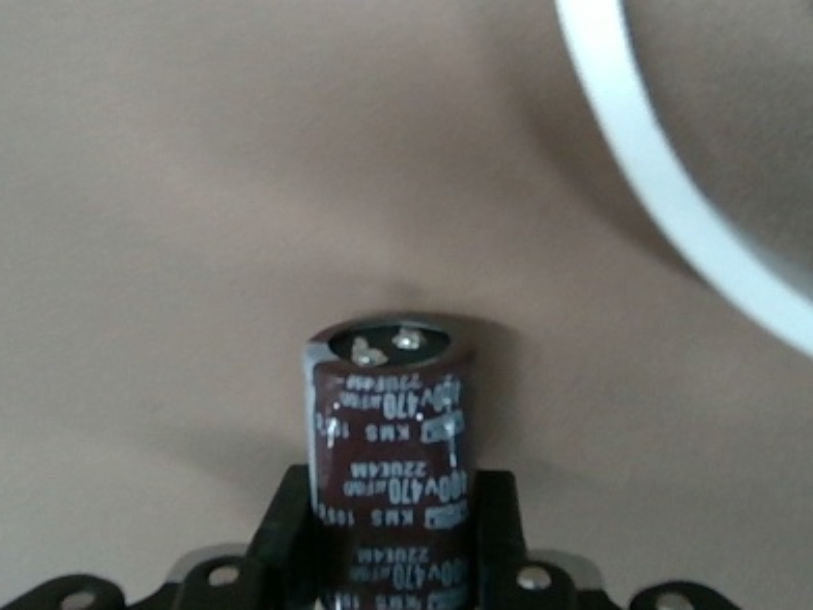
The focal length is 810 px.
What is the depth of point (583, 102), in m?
0.140
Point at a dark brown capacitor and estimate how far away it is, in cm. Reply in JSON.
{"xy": [386, 511], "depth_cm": 13.4}
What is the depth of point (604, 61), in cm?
11.8
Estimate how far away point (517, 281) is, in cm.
15.1
